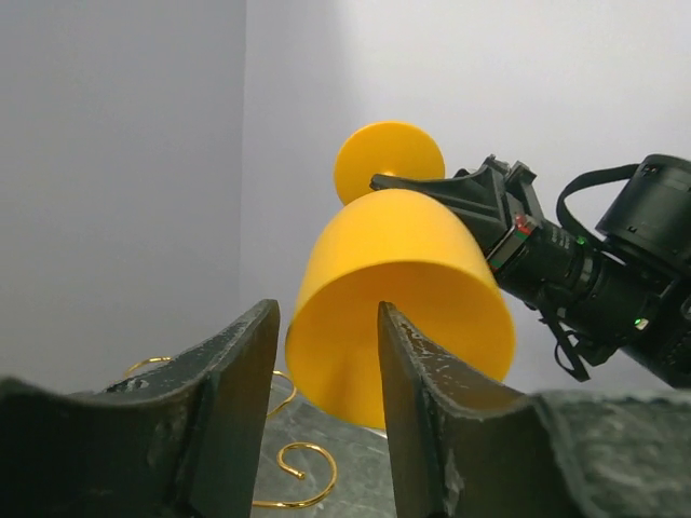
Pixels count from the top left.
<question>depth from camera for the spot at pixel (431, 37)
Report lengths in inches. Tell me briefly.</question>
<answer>Looks like 26.0 inches.</answer>
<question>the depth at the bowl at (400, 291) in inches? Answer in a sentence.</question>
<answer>I'd estimate 5.8 inches.</answer>
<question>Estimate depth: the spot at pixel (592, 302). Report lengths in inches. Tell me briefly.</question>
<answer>Depth: 10.6 inches.</answer>
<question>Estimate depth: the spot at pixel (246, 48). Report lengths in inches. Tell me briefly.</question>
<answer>About 32.2 inches from the camera.</answer>
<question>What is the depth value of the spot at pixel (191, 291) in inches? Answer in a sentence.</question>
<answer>The camera is 33.9 inches from the spot at pixel (191, 291).</answer>
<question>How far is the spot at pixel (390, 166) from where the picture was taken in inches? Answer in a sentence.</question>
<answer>That's 10.8 inches.</answer>
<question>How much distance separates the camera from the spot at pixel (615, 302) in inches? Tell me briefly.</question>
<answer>Roughly 10.6 inches.</answer>
